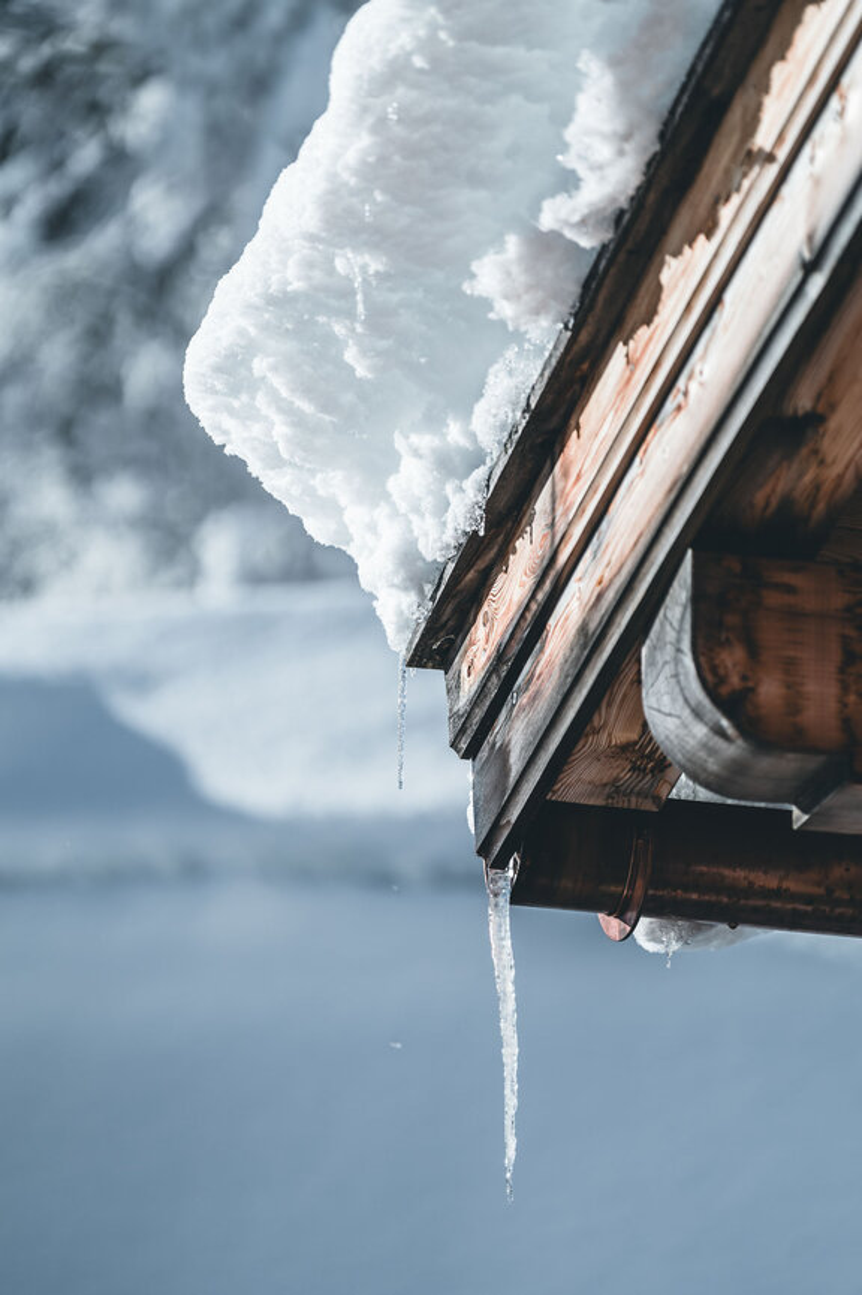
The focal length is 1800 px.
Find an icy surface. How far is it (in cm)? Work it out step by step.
Pixel: (506, 1006)
Edges: (497, 869), (509, 1198)
Span in the image = sqrt((509 - 497)^2 + (1198 - 869)^2) = 329 px
Actual span: about 36.0 cm
Distance from the camera = focal length * actual span / span in the image = 1800 * 36.0 / 329 = 197.0 cm
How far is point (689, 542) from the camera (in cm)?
144.6
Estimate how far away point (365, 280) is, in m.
1.586
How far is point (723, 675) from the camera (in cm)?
140.1
